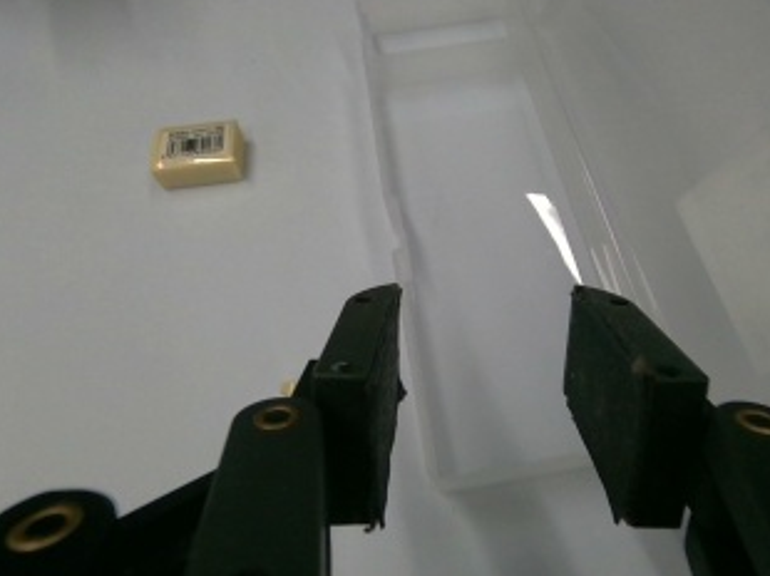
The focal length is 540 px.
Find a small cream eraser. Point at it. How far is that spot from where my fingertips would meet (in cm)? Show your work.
Where the fingertips would meet: pixel (474, 319), depth ~ 11.2 cm
Small cream eraser: pixel (199, 150), depth ~ 20.8 cm
Ahead = object depth - fingertip depth = 20.8 - 11.2 = 9.6 cm
Right of the fingertips ~ -9.8 cm
Down from the fingertips ~ -6.0 cm
Straight-line distance = sqrt(ahead**2 + right**2 + down**2) = sqrt(9.6**2 + (-9.8)**2 + (-6.0)**2) = 15.0 cm
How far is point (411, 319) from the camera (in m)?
0.18
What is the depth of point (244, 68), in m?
0.25
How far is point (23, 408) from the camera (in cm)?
17.4
